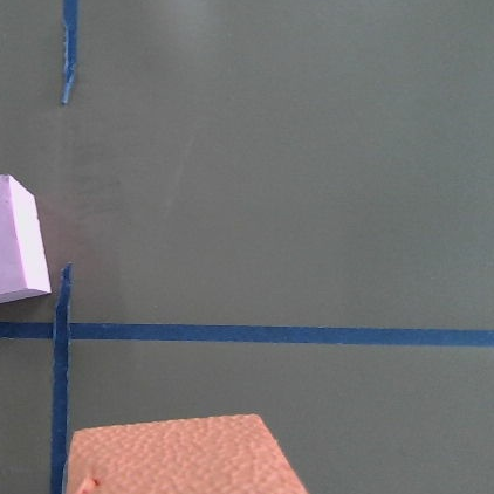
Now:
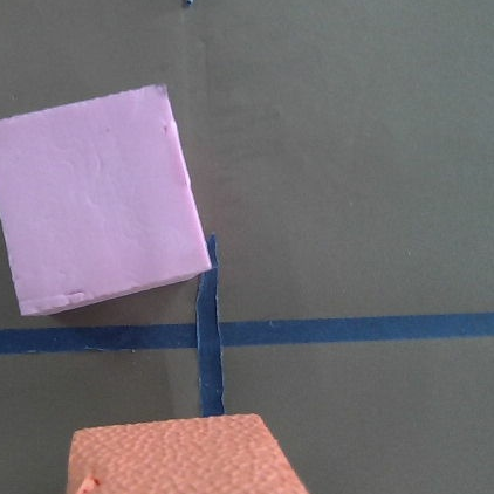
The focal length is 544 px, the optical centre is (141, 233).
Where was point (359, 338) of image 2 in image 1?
[162, 337]
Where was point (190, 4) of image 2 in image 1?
[64, 104]
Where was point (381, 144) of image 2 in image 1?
[190, 204]
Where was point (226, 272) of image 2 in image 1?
[76, 288]
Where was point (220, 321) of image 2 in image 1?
[69, 322]
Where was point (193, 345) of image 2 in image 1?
[50, 337]
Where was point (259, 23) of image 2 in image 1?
[113, 118]
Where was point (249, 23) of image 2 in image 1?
[107, 118]
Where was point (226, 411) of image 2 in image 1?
[69, 382]
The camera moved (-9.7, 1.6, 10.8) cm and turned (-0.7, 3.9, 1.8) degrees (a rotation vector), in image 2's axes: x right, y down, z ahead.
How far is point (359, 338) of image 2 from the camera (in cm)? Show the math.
In image 1: (162, 337)
Lens distortion: small
With the camera's turn undone = (162, 337) rotated by (0.7, -3.9, -1.8) degrees = (128, 330)
Shift in x = 128 − 359 = -231 px
Pixels from centre = 128 − 141 = -13 px
Depth = (focal length × move right − pixels from centre × move ahead) ÷ shift = (544 × (-9.7) − (-13) × 10.8) ÷ (-231) = (-5276.8 − (-140.4)) ÷ (-231) = -5136.4 ÷ (-231) = 22.2 cm
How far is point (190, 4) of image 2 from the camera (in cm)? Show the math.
In image 1: (64, 104)
Lens distortion: small
With the camera's turn undone = (64, 104) rotated by (0.7, -3.9, -1.8) degrees = (21, 98)
Shift in x = 21 − 190 = -169 px
Pixels from centre = 21 − 141 = -120 px
Depth = (focal length × move right − pixels from centre × move ahead) ÷ shift = (544 × (-9.7) − (-120) × 10.8) ÷ (-169) = (-5276.8 − (-1296)) ÷ (-169) = -3980.8 ÷ (-169) = 23.6 cm
